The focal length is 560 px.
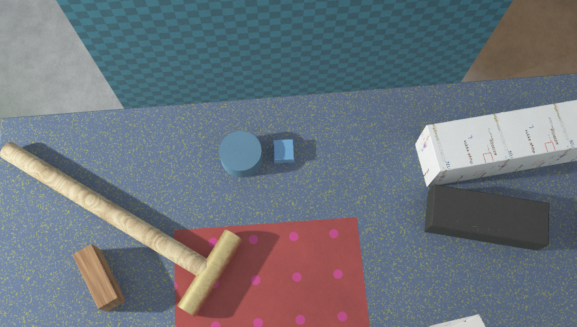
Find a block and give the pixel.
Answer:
[99, 278]

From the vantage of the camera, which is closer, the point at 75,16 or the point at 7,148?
the point at 7,148

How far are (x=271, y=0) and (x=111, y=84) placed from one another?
0.505m

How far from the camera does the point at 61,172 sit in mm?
745

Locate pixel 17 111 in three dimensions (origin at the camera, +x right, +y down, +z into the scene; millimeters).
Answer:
(-786, -151, 1631)

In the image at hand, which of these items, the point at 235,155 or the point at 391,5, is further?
the point at 391,5

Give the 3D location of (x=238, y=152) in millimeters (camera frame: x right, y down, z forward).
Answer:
(-66, -15, 744)

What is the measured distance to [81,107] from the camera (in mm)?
1637

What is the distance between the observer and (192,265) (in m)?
0.699

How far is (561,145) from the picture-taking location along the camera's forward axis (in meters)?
0.711

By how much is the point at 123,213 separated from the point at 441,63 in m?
1.014

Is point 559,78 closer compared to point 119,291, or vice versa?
point 119,291

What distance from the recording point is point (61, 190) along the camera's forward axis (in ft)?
2.402

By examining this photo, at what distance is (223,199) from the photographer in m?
0.753

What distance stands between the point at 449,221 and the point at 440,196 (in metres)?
0.033

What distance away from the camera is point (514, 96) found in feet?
2.651

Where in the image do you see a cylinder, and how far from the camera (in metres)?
[241,154], 0.744 metres

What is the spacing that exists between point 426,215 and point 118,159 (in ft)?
1.389

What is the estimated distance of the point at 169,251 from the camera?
2.311 ft
